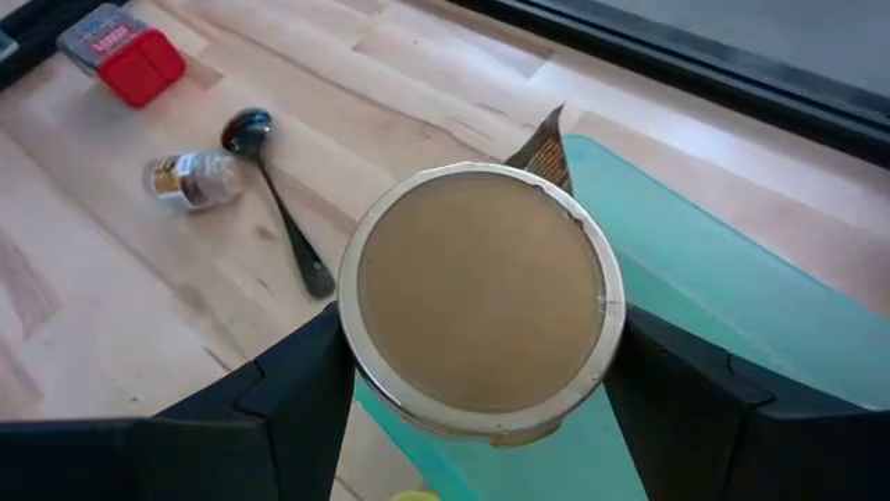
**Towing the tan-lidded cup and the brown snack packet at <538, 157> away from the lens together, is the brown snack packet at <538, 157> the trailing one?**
no

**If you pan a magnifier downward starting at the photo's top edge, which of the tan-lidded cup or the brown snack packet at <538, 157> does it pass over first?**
the brown snack packet

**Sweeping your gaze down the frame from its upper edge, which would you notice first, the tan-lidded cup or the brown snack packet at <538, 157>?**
the brown snack packet

